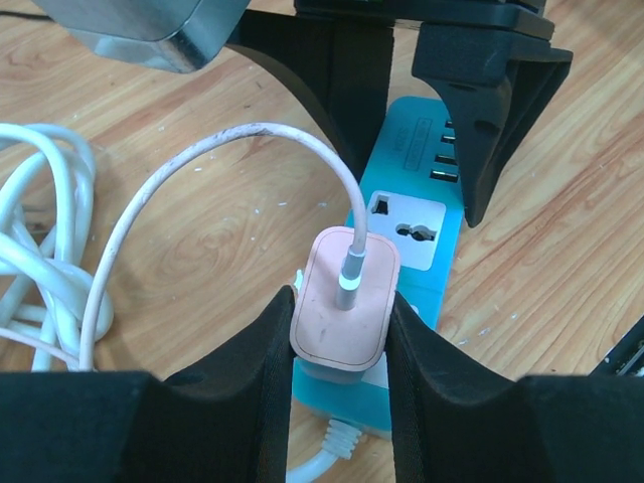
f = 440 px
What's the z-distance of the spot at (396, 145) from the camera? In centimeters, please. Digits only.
20.7
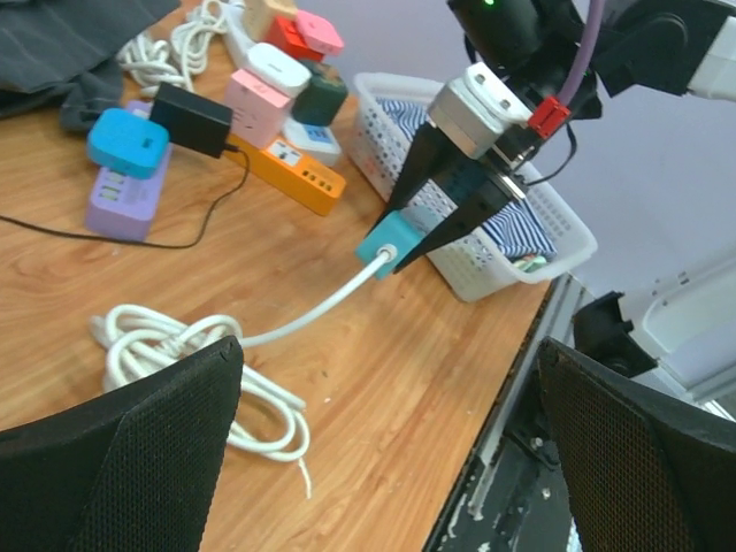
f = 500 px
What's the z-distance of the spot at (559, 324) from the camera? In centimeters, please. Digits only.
71.8
